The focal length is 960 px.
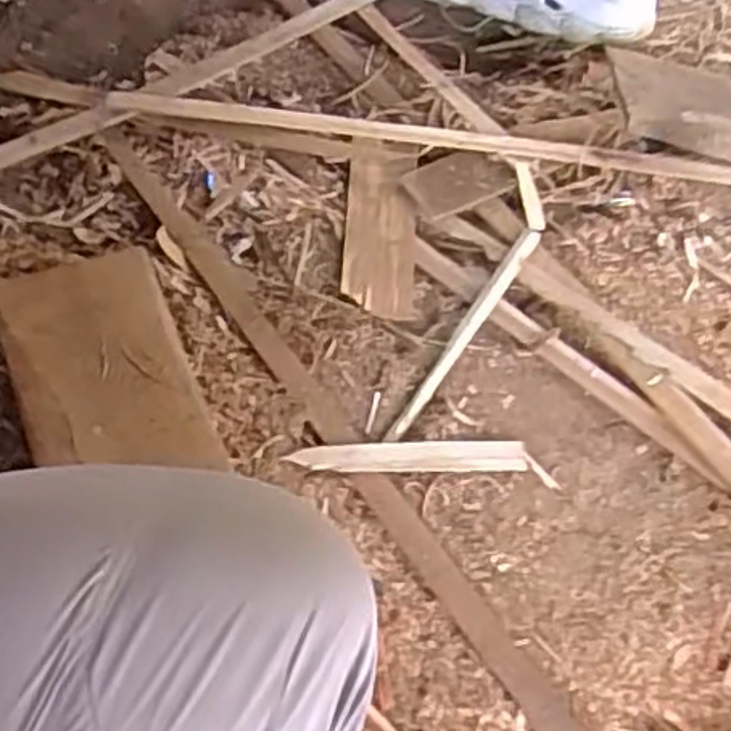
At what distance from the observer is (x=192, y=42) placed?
90.8 cm

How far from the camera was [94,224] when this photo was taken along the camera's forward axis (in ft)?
2.618

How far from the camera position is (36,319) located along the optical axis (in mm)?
675

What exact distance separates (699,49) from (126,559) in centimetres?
83.9

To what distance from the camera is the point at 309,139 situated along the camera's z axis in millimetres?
835

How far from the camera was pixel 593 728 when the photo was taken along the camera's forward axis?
24.84 inches

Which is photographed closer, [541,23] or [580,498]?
[580,498]

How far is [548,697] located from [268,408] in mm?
278

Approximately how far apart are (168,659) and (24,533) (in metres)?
0.078

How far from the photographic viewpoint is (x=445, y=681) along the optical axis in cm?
63.1

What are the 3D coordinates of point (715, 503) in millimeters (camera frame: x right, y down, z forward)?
(260, 102, 721)

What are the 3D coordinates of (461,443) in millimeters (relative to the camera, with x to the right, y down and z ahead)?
(71, 58, 718)

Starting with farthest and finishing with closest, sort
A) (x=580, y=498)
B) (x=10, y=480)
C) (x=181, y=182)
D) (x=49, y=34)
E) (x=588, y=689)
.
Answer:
(x=49, y=34) → (x=181, y=182) → (x=580, y=498) → (x=588, y=689) → (x=10, y=480)

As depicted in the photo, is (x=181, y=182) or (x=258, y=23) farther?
(x=258, y=23)

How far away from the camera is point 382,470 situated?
2.302 feet

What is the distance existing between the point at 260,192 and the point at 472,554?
1.165 ft

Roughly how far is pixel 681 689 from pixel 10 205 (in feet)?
2.105

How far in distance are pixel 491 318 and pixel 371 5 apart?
0.365 meters

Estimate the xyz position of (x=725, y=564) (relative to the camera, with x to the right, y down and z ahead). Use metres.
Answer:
(0.258, 0.142, 0.698)

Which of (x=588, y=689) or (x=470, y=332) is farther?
(x=470, y=332)

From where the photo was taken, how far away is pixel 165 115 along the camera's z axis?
835 millimetres

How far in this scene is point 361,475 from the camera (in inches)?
27.44

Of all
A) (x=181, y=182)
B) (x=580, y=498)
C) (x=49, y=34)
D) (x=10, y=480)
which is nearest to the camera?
(x=10, y=480)
